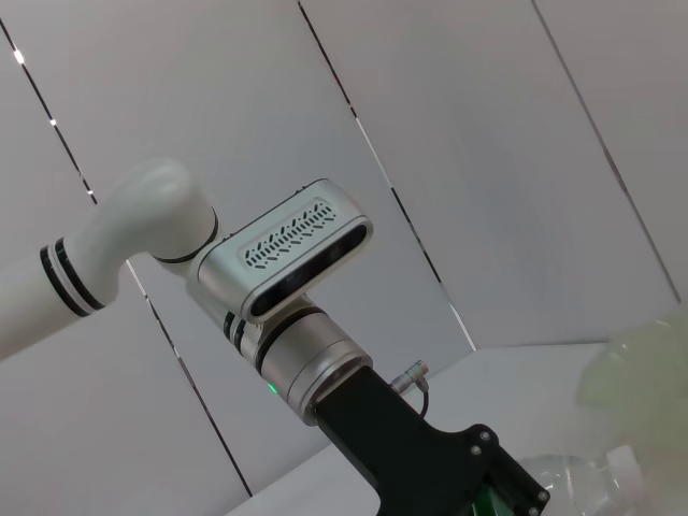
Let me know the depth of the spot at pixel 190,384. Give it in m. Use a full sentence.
Along the camera's viewing axis, the spot at pixel 190,384 is 0.899 m out.

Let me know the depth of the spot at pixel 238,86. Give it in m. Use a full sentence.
Along the camera's viewing axis, the spot at pixel 238,86 is 0.953 m out.

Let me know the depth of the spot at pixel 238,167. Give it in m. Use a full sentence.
Along the camera's viewing axis, the spot at pixel 238,167 is 0.944 m out.

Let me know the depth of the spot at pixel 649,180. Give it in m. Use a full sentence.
Along the camera's viewing axis, the spot at pixel 649,180 is 0.629 m out.

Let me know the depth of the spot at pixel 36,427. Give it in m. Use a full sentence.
Along the camera's viewing axis, the spot at pixel 36,427 is 0.825 m out.

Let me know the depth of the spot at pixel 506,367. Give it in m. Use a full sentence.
Along the camera's viewing axis, the spot at pixel 506,367 is 0.870 m out.

